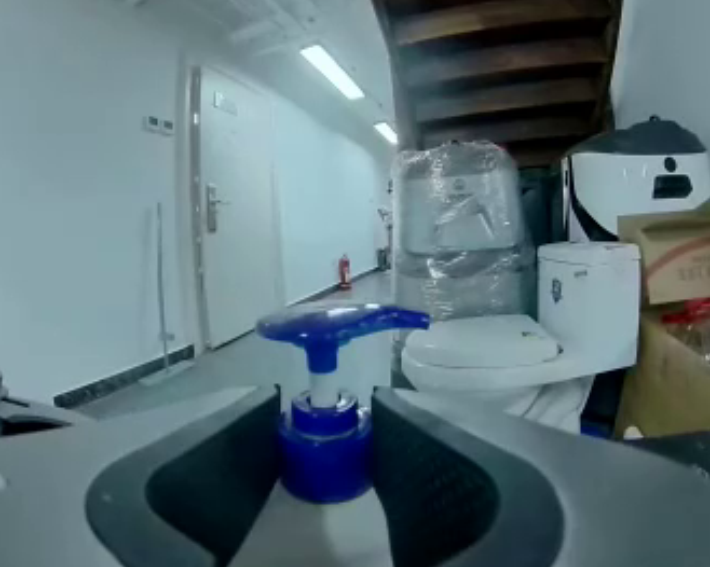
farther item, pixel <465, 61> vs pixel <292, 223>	pixel <292, 223>
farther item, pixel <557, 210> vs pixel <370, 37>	pixel <370, 37>
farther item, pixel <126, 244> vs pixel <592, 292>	pixel <126, 244>
